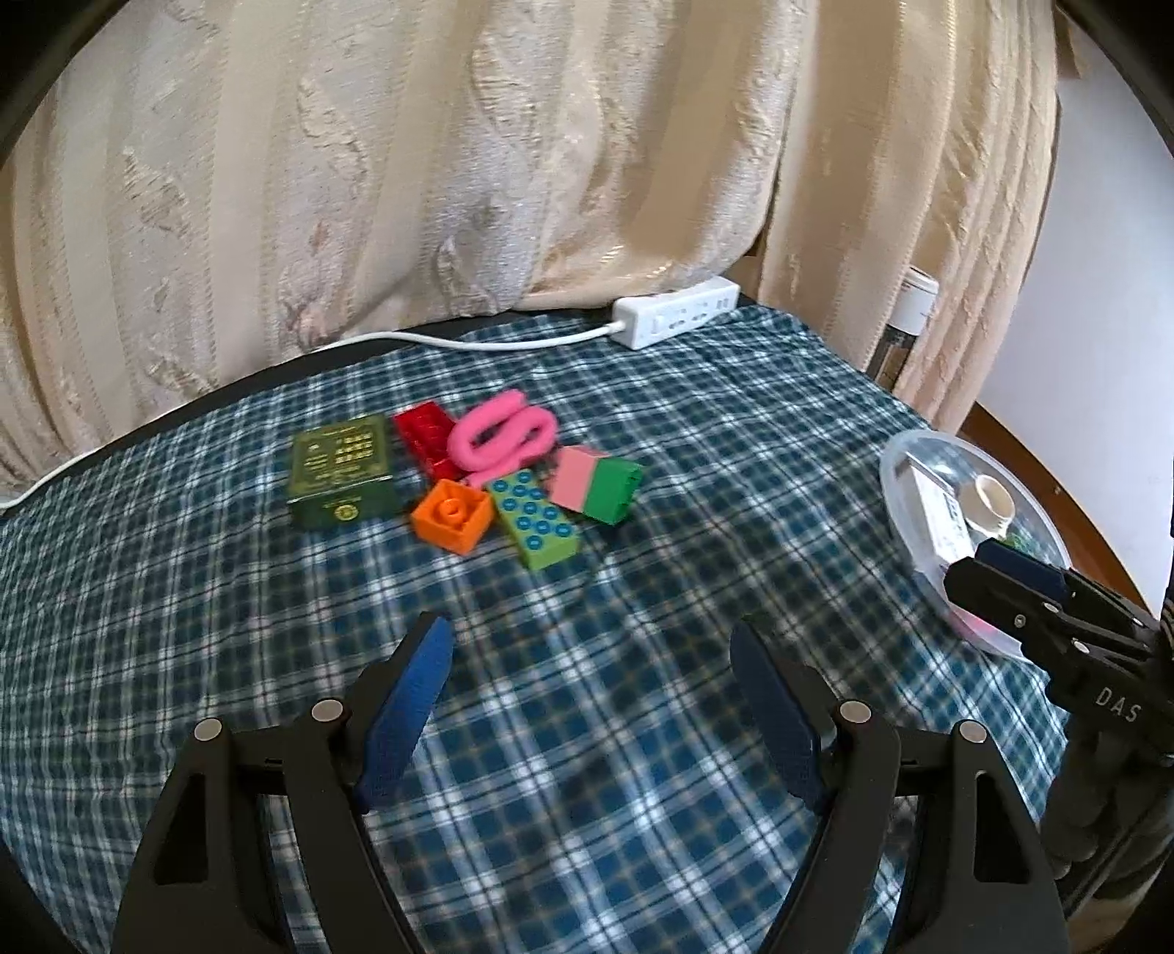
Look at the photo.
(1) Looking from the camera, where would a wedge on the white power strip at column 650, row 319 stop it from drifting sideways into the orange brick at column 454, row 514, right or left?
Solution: left
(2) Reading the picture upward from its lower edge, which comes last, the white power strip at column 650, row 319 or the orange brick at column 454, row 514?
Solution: the white power strip
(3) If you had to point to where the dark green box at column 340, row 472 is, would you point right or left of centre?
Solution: left
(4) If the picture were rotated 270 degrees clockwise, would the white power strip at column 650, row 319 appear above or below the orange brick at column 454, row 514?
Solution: above
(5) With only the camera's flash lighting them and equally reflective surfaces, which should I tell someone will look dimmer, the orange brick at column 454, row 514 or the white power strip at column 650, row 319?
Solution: the white power strip
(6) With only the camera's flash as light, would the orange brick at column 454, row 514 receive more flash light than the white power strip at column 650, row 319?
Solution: yes
